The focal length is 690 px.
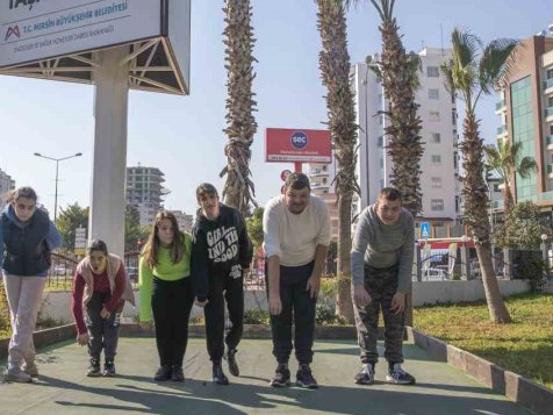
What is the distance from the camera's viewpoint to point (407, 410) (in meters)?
4.87

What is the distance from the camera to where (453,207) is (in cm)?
8051

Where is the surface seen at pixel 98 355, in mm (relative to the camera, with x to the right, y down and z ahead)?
(-1661, 1370, 6371)

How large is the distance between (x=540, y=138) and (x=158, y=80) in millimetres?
55258

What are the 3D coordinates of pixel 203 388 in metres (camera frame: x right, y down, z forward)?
(-0.59, 1.45, 5.61)

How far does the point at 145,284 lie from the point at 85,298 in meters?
0.75

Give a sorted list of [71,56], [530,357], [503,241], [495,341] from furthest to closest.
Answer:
[503,241], [71,56], [495,341], [530,357]

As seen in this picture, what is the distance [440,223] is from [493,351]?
70592mm

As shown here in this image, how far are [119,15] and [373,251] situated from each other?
8.91 meters

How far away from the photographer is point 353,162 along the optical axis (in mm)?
15183

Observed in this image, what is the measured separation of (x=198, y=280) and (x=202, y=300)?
0.56 feet

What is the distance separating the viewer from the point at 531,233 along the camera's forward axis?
117 feet

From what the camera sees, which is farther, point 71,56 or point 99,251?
point 71,56

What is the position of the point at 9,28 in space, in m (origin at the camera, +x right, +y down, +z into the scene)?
(-5.68, -3.81, 14.04)

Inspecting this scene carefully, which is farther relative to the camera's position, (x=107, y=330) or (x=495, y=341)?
(x=495, y=341)

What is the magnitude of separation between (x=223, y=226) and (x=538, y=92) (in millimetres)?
63287

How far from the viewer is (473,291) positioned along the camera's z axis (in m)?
20.2

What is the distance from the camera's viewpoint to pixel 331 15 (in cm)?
1449

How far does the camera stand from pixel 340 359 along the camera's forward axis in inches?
297

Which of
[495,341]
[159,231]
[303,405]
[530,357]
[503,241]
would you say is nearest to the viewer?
[303,405]

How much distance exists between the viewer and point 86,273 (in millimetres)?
6310

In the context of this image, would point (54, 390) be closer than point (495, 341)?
Yes

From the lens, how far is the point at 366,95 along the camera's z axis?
262 ft
